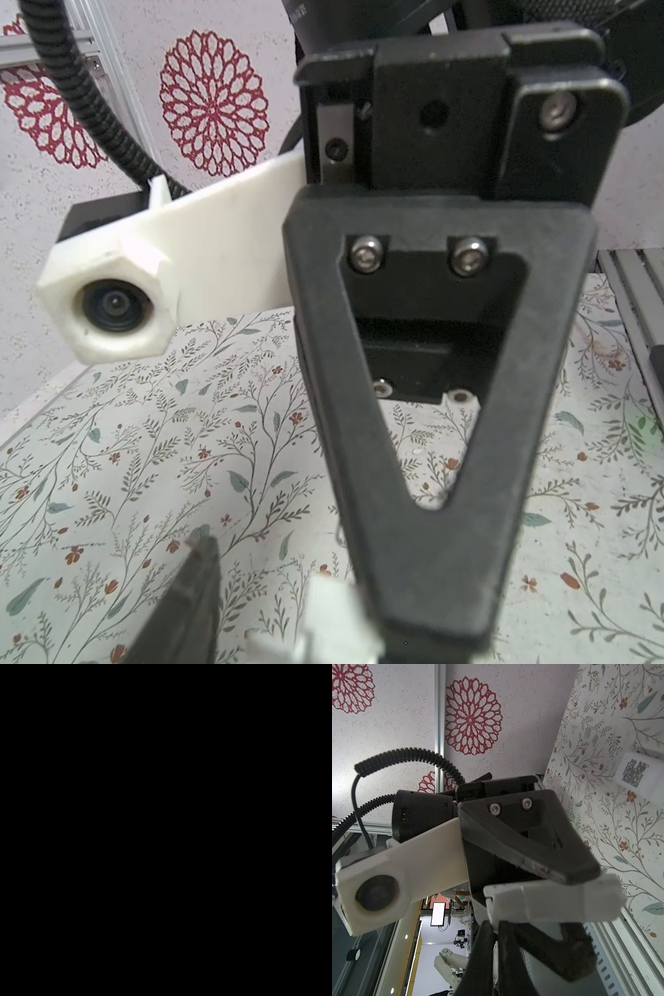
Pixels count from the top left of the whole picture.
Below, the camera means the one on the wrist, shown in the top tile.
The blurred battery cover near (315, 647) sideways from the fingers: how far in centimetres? right by 0.3 cm
